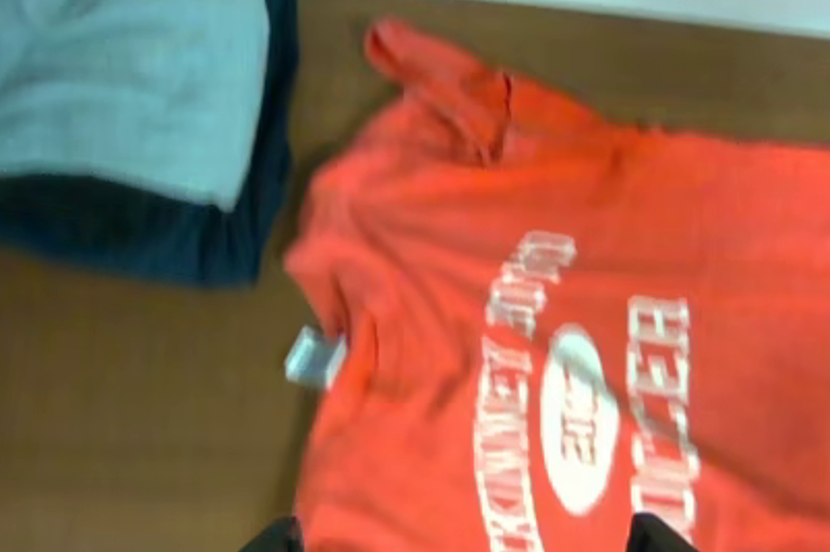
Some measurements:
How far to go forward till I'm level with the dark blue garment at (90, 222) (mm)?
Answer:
351
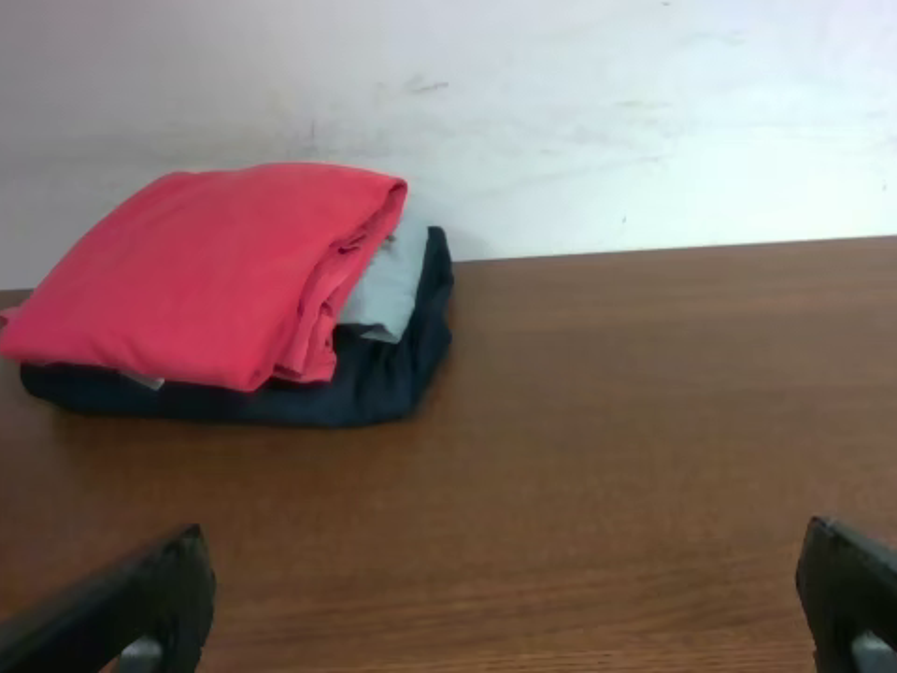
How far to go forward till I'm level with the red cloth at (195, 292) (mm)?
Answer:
283
